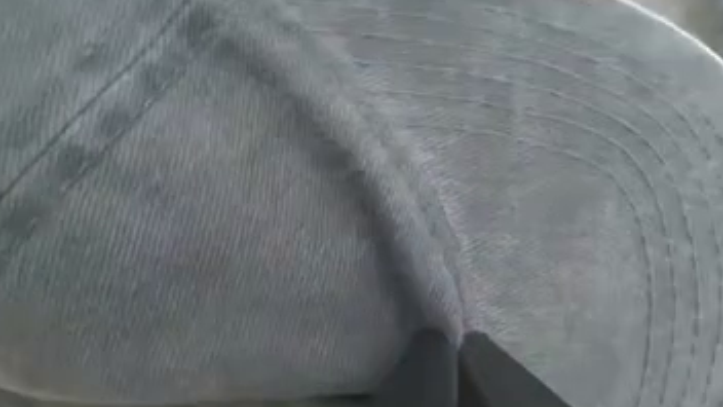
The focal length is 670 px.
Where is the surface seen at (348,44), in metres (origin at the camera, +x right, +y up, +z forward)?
(-0.002, 0.028, 0.120)

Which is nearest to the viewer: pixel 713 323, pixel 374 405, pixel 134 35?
pixel 374 405

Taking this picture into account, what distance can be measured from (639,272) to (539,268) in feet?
0.071

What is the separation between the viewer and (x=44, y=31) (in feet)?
0.358

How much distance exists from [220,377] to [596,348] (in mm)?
73

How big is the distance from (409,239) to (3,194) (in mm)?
66

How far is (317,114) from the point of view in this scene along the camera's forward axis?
0.113 meters

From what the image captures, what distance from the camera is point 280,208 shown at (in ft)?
0.371

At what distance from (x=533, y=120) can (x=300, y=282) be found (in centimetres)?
5.3

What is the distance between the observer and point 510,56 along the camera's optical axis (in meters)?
0.124

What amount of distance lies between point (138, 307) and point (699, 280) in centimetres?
10.7

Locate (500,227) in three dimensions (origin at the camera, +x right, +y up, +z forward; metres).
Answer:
(0.026, -0.004, 0.124)

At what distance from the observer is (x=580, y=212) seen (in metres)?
0.127

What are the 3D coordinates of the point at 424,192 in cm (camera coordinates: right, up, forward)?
(1.1, 0.2, 11.8)

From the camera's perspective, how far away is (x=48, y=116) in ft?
0.354

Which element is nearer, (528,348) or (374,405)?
(374,405)

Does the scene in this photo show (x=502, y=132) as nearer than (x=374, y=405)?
No

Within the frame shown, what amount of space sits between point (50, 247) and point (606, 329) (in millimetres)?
103

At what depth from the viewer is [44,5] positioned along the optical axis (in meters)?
0.109

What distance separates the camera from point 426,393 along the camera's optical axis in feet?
0.257

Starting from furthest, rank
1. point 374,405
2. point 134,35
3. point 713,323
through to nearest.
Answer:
point 713,323 → point 134,35 → point 374,405

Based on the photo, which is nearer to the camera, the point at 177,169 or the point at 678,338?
the point at 177,169

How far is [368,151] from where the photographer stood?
0.375 feet
